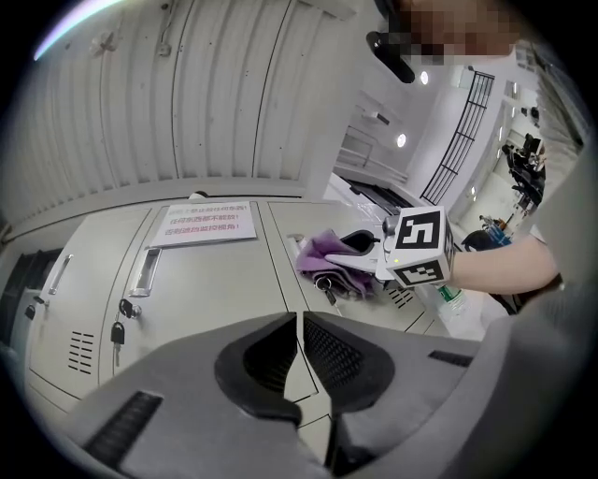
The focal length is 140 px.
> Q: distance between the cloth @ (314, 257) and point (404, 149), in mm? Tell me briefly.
The Euclidean distance from the cloth @ (314, 257) to point (404, 149) measures 6017 mm.
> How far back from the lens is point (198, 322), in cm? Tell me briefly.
Point (198, 322) has a depth from the camera of 14.8 cm.
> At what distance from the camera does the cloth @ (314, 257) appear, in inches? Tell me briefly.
The cloth @ (314, 257) sits 10.1 in from the camera.
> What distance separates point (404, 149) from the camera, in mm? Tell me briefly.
Along the camera's viewing axis, point (404, 149) is 3774 mm out.
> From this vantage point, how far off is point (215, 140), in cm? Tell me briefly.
Point (215, 140) appears at a camera distance of 98.8 cm.
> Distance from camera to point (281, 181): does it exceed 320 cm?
no
